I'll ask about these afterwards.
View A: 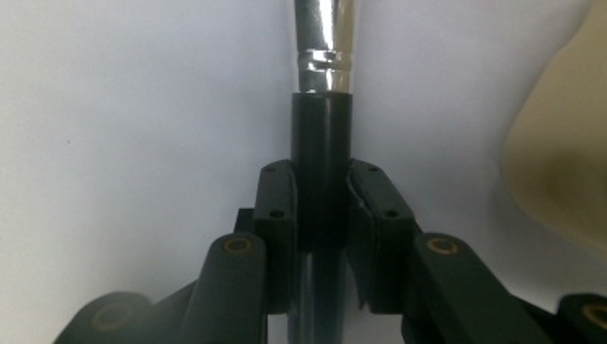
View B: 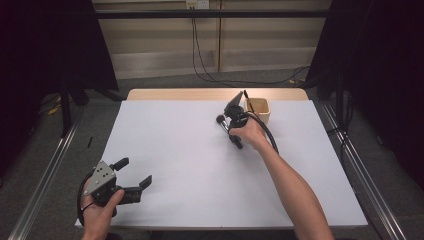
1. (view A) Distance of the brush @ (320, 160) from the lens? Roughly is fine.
3 inches
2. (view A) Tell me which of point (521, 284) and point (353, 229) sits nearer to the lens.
point (353, 229)
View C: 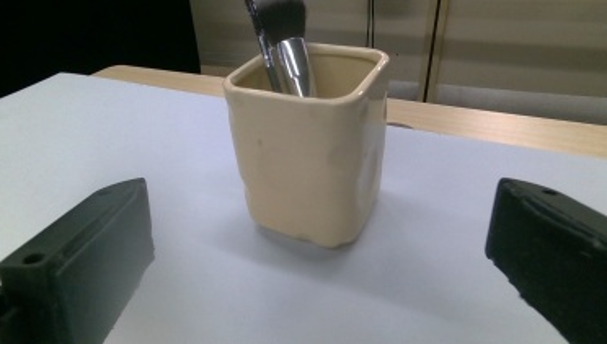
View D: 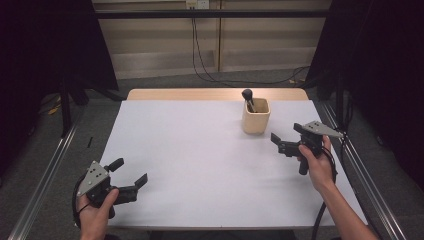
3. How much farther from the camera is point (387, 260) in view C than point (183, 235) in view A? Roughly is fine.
4 inches
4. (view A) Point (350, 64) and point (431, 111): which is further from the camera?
point (431, 111)
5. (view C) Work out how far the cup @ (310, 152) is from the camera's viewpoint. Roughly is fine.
7 inches
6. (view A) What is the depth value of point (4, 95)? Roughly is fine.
4 inches
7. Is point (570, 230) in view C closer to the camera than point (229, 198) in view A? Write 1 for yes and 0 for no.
1
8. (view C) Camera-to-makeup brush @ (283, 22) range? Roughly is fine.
9 inches
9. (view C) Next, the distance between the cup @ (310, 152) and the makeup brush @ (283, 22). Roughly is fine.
4 inches
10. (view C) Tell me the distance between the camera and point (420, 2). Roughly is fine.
50 inches
